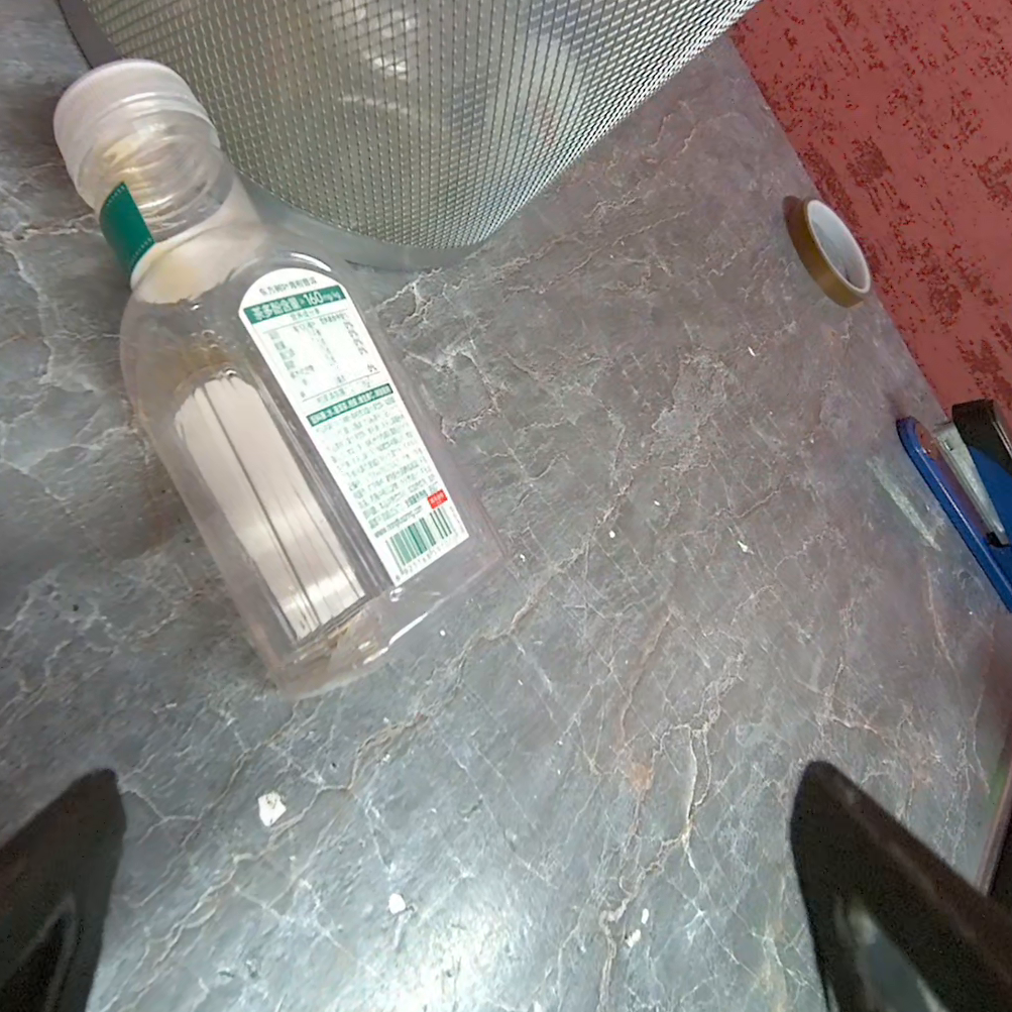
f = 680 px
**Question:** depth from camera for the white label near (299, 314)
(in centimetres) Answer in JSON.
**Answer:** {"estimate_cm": 16.8}

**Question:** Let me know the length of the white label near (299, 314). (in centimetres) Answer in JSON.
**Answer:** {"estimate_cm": 7.7}

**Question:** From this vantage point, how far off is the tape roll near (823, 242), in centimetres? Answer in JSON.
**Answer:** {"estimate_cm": 56.7}

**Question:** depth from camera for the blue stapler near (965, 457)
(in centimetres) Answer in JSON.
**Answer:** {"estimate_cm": 49.9}

